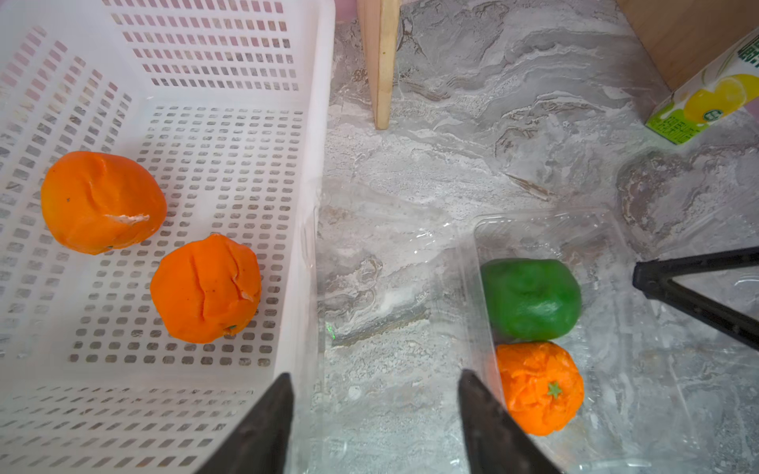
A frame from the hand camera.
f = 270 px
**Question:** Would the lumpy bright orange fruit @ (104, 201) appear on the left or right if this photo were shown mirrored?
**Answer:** right

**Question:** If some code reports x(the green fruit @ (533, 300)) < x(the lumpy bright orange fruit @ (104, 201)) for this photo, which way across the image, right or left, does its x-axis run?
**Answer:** left

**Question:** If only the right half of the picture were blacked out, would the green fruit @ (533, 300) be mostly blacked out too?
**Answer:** yes

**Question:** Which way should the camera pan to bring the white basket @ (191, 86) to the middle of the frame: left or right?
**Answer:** left

